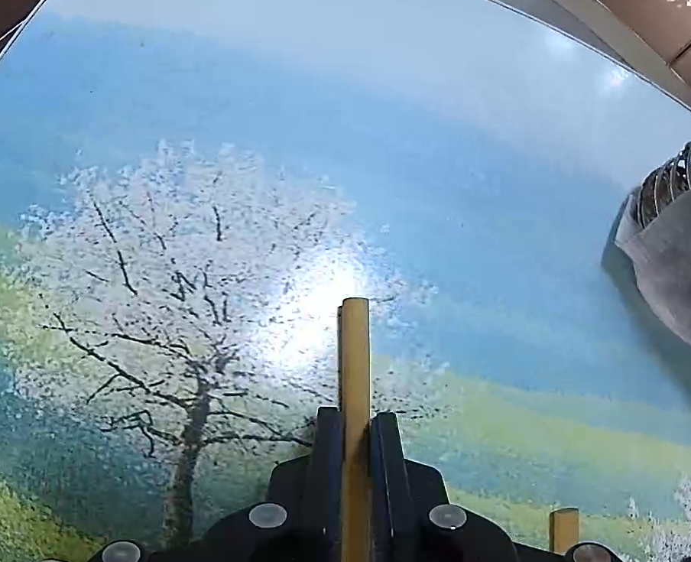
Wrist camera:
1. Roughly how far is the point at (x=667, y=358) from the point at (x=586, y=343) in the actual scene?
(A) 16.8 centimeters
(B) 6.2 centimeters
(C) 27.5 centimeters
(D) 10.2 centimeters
B
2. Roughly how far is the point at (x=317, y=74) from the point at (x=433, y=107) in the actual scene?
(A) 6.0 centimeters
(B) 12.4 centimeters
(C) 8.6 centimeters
A
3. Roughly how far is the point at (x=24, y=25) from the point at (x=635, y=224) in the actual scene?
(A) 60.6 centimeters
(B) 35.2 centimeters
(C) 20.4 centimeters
B
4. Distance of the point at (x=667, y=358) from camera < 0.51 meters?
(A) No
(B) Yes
B
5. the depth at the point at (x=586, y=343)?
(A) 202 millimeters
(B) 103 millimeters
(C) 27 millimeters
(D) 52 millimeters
A
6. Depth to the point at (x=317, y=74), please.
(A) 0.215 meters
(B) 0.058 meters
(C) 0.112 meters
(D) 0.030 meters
A
